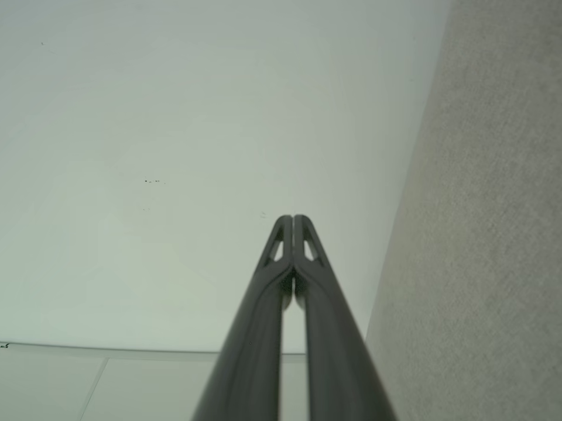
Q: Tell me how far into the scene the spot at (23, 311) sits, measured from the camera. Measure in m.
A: 0.821 metres
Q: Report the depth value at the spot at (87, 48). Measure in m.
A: 0.493 metres
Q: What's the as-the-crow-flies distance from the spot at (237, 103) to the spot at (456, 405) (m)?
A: 0.530 metres
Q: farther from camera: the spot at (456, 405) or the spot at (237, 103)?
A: The spot at (237, 103)
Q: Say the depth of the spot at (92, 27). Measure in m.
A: 0.476 metres
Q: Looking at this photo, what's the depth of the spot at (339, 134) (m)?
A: 0.558 metres
